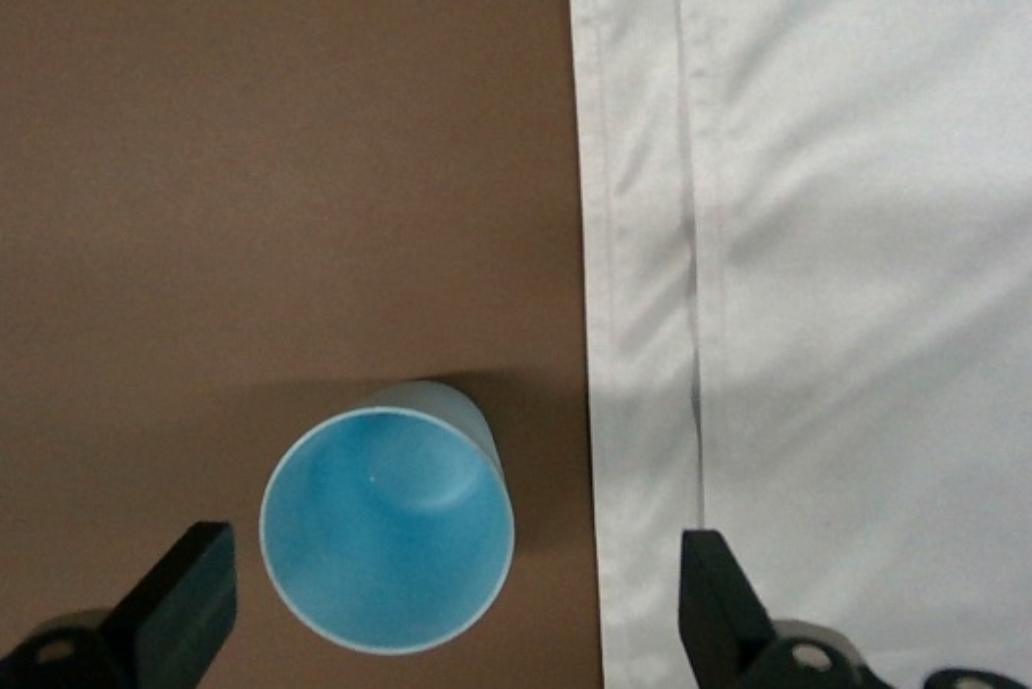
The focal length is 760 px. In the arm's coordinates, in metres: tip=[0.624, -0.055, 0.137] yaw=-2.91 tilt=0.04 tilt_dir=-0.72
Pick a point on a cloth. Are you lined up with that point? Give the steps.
Cloth: pixel (850, 2)
Spot straight below the gripper: (484, 437)
Error right in the image ≈ 0.141 m
Error up in the image ≈ 0.157 m
Image right, in the arm's axes = (cos(yaw), sin(yaw)) = (cos(-2.91), sin(-2.91)) = (-0.973, -0.230)
Image up, in the arm's axes = (-sin(yaw), cos(yaw)) = (0.230, -0.973)
Move = error right × image right + error up × image up = 0.141 × (-0.973, -0.230) + 0.157 × (0.230, -0.973) = (-0.101, -0.185) m
Target = tip + move = (0.624, -0.055) + (-0.101, -0.185) = (0.523, -0.240) m
Distance to move = √((-0.101)² + (-0.185)²) = 0.211 m
Lined up (within 0.02 m)? 0.211 ≥ 0.02, so no
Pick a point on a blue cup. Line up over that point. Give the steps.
Blue cup: pixel (385, 511)
Spot straight below the gripper: (484, 437)
Error right in the image ≈ -0.043 m
Error up in the image ≈ -0.040 m
Image right, in the arm's axes = (cos(yaw), sin(yaw)) = (cos(-2.91), sin(-2.91)) = (-0.973, -0.230)
Image up, in the arm's axes = (-sin(yaw), cos(yaw)) = (0.230, -0.973)
Move = error right × image right + error up × image up = -0.043 × (-0.973, -0.230) + (-0.040) × (0.230, -0.973) = (0.033, 0.049) m
Target = tip + move = (0.624, -0.055) + (0.033, 0.049) = (0.657, -0.006) m
Distance to move = √(0.033² + 0.049²) = 0.059 m
Lined up to begin with (within 0.02 m)? 0.059 ≥ 0.02, so no
